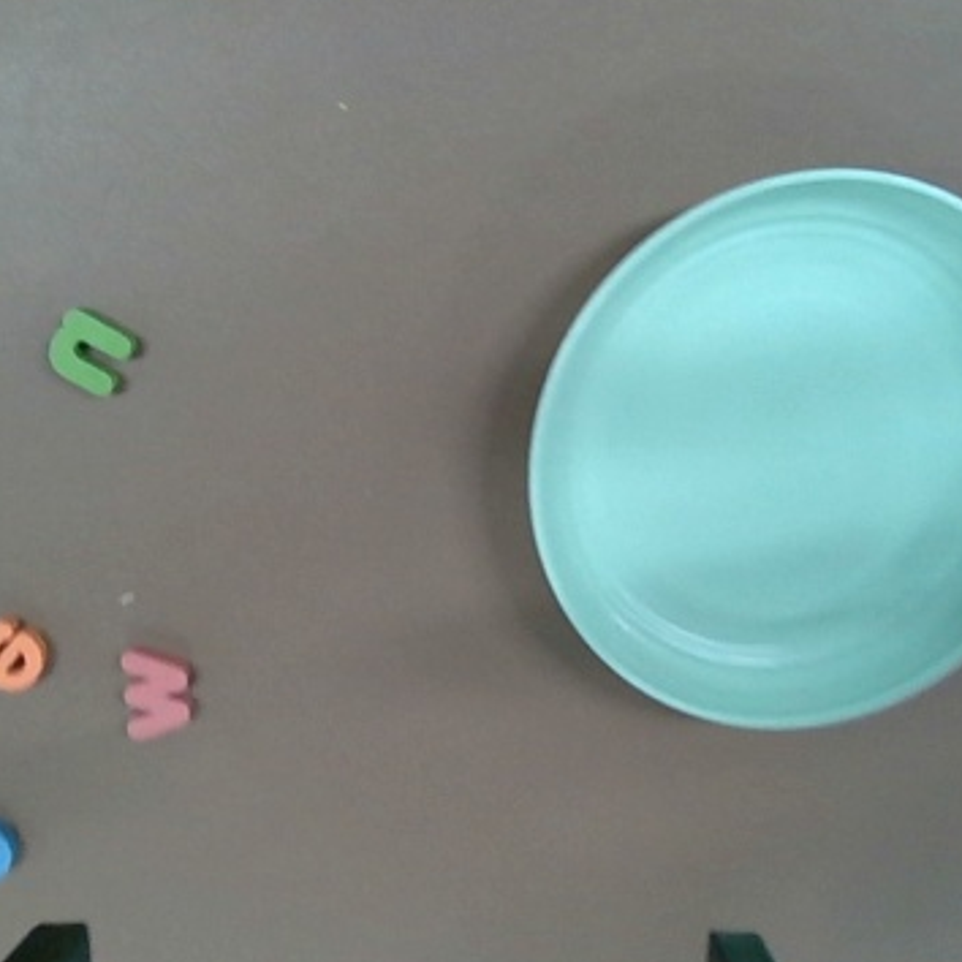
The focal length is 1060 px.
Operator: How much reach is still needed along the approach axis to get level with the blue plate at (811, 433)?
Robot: Roughly 9.1 inches.
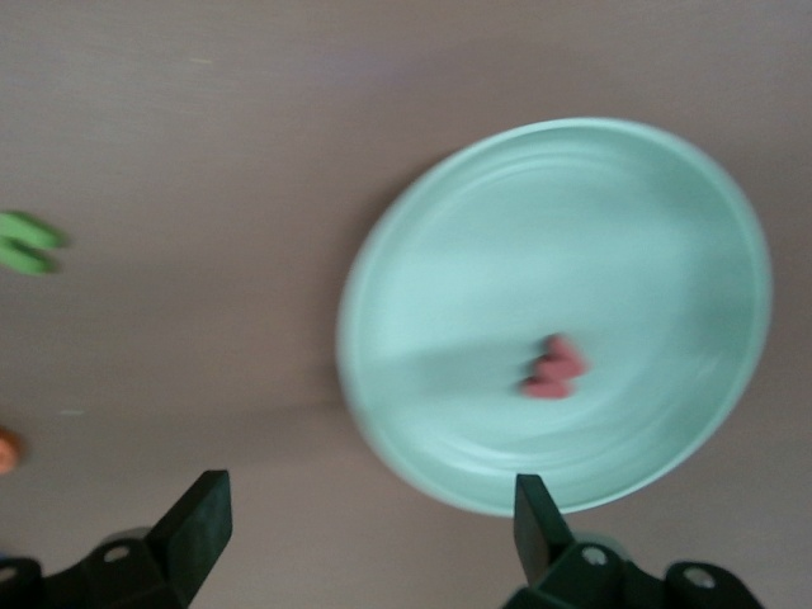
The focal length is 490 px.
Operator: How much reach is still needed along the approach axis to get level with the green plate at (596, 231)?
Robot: Roughly 3.1 inches.
